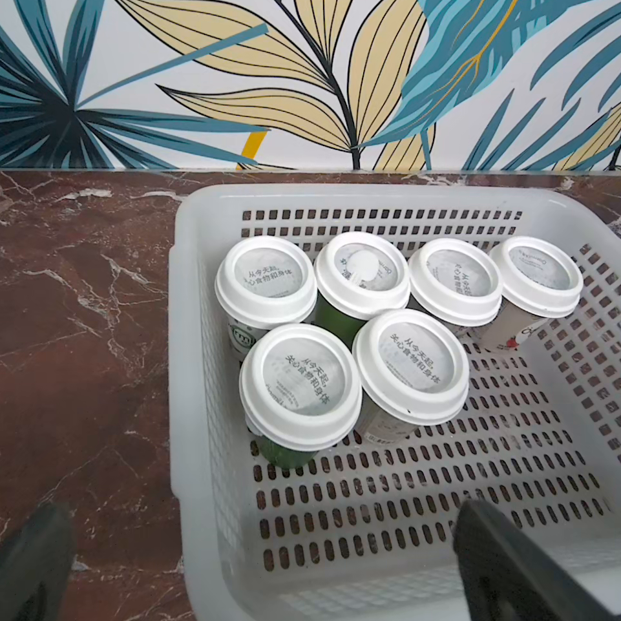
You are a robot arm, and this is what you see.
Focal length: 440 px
### Does the left half of the photo contain more or less of the yogurt cup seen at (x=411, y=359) than the right half?
A. more B. less
B. less

### Counting everything to the gripper's left as seen by the camera, is the yogurt cup one of the things counted?
A. yes B. no
B. no

